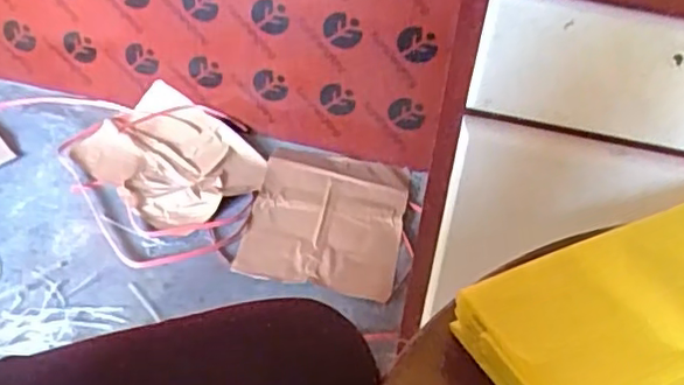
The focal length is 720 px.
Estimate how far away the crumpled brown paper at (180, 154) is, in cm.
138.0
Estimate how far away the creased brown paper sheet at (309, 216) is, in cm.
130.3
